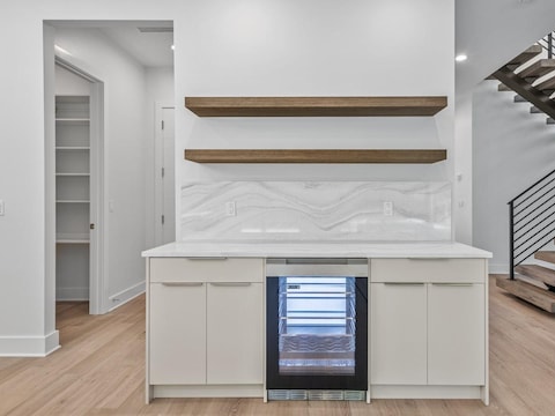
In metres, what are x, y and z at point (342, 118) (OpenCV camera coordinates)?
(0.48, -0.65, 3.07)

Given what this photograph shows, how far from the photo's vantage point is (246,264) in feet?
8.32

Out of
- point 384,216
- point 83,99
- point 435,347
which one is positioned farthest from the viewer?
point 83,99

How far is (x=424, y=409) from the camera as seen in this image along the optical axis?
2377 millimetres

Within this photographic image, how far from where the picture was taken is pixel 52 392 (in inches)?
109

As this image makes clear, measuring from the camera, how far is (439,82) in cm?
300

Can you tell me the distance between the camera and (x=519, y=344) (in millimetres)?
3373

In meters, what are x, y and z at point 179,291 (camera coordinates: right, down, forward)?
(-0.57, 0.49, 2.58)

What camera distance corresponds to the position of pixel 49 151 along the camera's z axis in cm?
345

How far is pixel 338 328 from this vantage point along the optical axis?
8.38 ft

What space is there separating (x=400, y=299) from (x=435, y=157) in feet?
3.25

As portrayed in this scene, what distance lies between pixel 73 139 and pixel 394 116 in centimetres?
371

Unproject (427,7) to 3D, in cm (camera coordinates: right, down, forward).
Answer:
(108, -144, 299)

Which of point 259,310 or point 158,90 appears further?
point 158,90

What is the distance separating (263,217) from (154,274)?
869 mm

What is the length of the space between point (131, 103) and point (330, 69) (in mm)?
2862

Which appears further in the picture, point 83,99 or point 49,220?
point 83,99

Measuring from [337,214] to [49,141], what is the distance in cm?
228

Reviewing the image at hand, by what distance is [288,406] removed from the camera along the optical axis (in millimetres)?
2480

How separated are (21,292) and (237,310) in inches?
74.1

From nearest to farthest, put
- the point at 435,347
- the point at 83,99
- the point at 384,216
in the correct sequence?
the point at 435,347 < the point at 384,216 < the point at 83,99

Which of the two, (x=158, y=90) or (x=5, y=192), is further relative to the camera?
(x=158, y=90)

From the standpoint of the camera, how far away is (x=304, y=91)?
10.2ft
